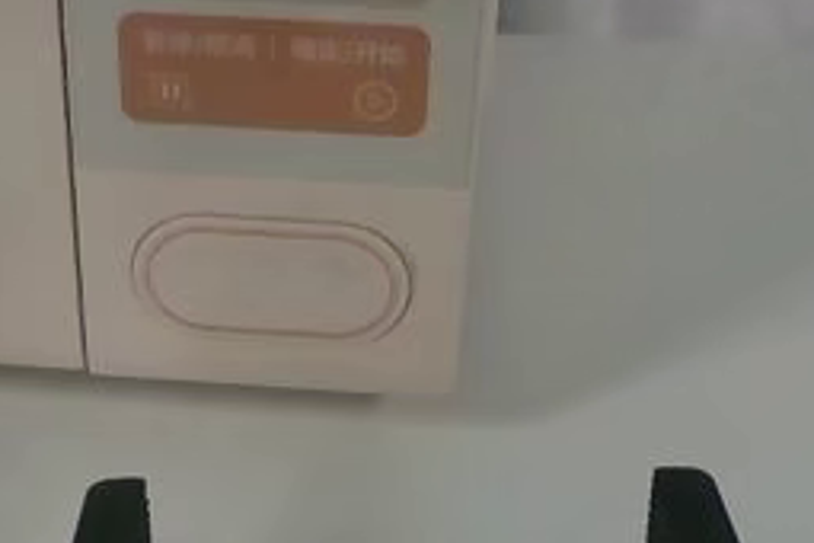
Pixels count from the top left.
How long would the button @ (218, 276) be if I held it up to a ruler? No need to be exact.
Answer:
around 6 cm
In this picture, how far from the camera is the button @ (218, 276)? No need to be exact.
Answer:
around 26 cm
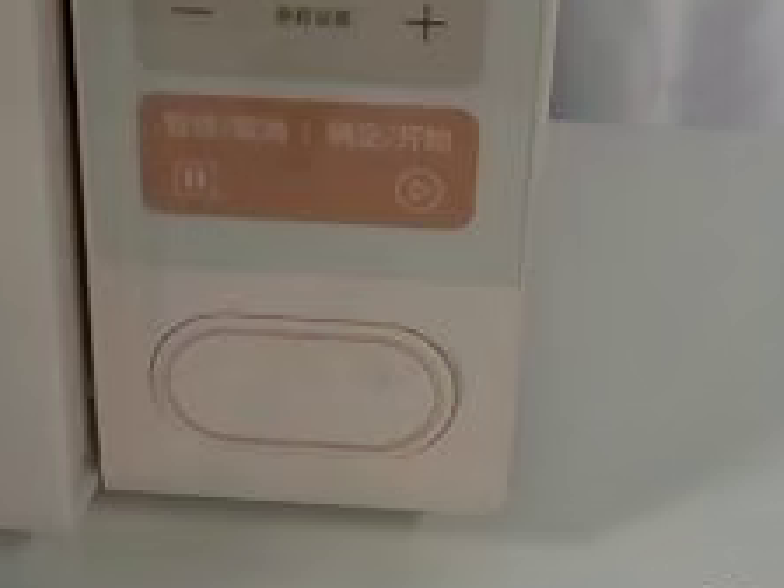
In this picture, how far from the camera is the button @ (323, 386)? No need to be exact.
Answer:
around 26 cm
